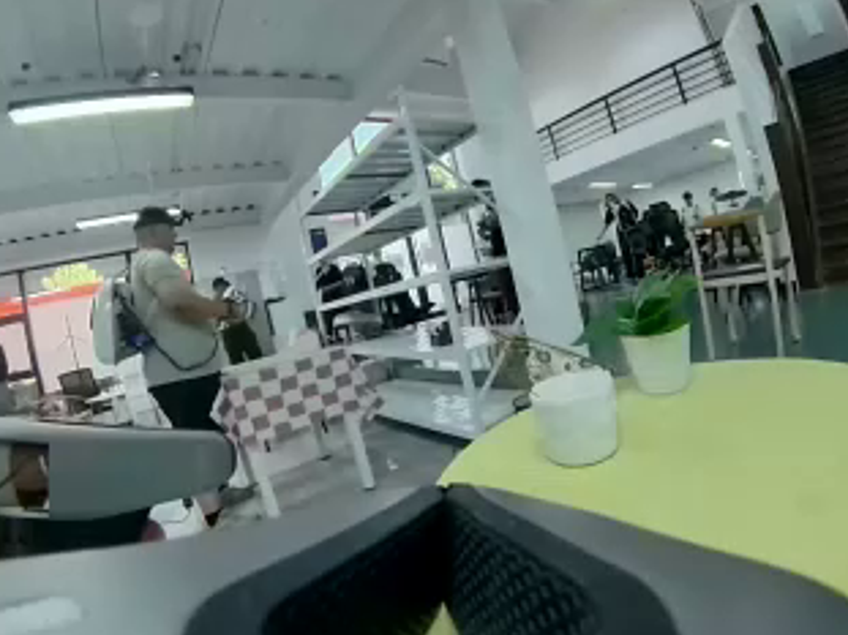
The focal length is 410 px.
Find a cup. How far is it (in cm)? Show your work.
Pixel: (571, 415)
Opposite edges: (535, 424), (616, 411)
Size in the image = sqrt((616 - 535)^2 + (424 - 411)^2) = 82 px
True size ≈ 9.2 cm
Depth = focal length * true size / size in the image = 410 * 9.2 / 82 = 46.0 cm
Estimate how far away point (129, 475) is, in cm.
11.4
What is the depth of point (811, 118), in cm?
317.5
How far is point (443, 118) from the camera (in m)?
2.146
